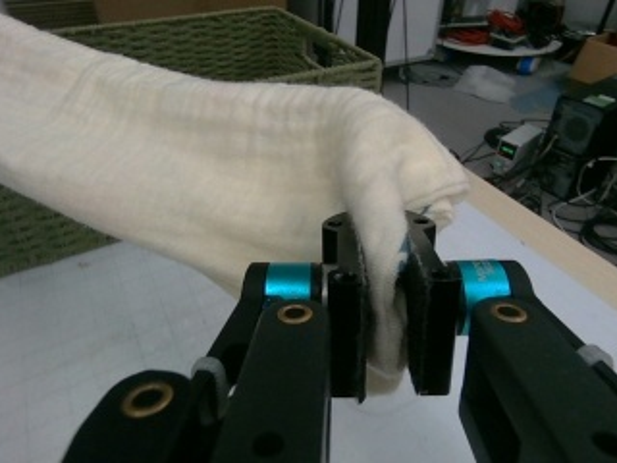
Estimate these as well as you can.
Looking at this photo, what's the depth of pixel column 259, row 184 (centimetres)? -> I'd estimate 14.6cm.
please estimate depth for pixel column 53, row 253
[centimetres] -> Close to 36.5cm.
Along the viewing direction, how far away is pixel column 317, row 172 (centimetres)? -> 13.6cm, roughly.
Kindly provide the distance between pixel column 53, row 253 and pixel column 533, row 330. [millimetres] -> Straight line: 393mm.
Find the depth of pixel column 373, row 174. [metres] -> I'd say 0.104m.
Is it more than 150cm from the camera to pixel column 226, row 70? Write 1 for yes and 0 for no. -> 0
